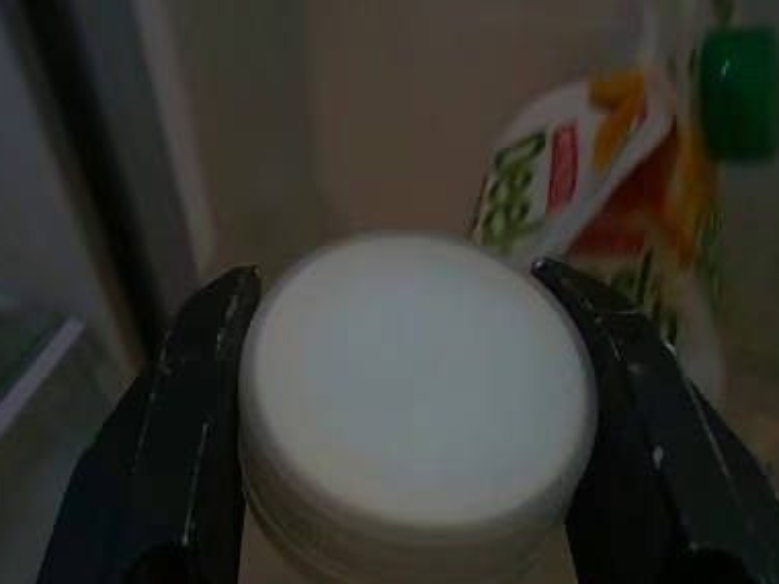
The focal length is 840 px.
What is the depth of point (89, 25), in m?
0.295
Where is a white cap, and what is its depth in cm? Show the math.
Location: (417, 396)
Endpoints: (242, 420), (595, 420)
Apparent size = 595 - 242 = 353 px
True size ≈ 3.4 cm
Depth = focal length * true size / apparent size = 840 * 3.4 / 353 = 8.1 cm
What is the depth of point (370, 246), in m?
0.094
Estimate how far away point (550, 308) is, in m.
0.088
